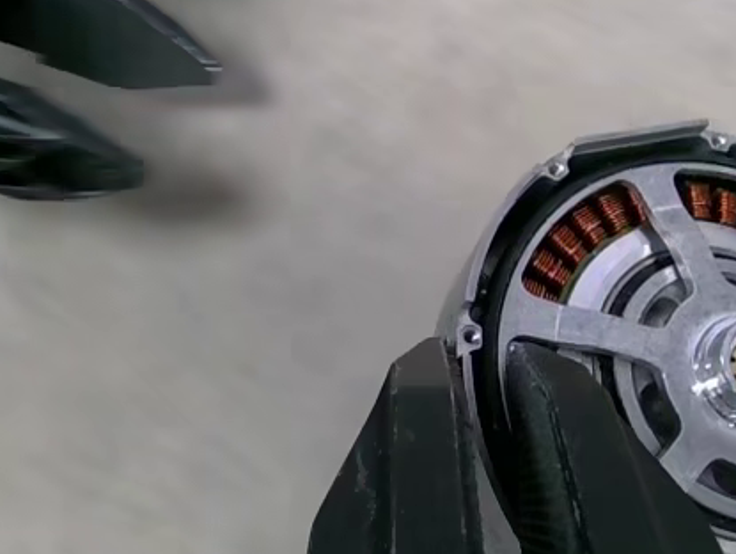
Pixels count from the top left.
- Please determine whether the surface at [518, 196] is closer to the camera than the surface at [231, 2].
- Yes
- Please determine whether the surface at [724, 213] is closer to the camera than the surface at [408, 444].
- No
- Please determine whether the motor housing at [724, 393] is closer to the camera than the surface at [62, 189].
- Yes
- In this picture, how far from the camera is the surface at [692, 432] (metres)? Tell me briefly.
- 0.095 m.
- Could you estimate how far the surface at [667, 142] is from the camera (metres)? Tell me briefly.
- Estimated at 0.114 m.
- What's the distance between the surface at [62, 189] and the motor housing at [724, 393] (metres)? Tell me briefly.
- Somewhere around 0.134 m.
